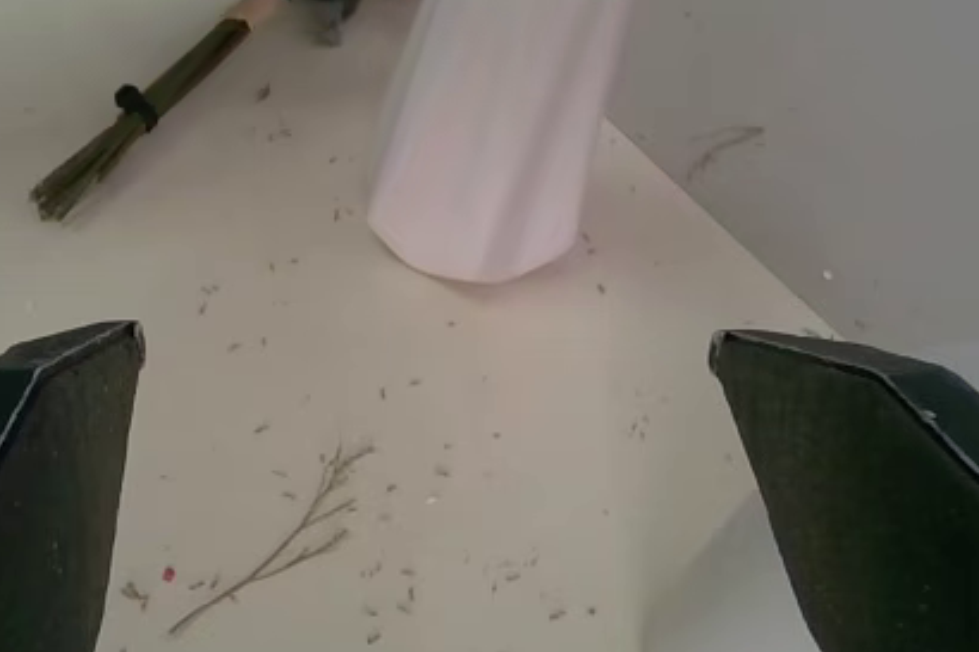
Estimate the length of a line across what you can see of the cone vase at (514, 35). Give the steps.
Physical size ~ 5.7 cm
Endpoints: (418, 13), (616, 60)
Size in the image = sqrt((616 - 418)**2 + (60 - 13)**2) = 204 px
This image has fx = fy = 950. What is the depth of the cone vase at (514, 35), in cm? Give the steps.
Depth = focal length * physical size / size in the image = 950 * 5.7 / 204 = 26.5 cm
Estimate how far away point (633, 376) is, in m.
0.299
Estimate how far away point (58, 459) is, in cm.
7.7
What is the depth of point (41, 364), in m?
0.077
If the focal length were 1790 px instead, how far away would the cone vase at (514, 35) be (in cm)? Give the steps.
Depth = focal length * physical size / size in the image = 1790 * 5.7 / 204 = 50.0 cm
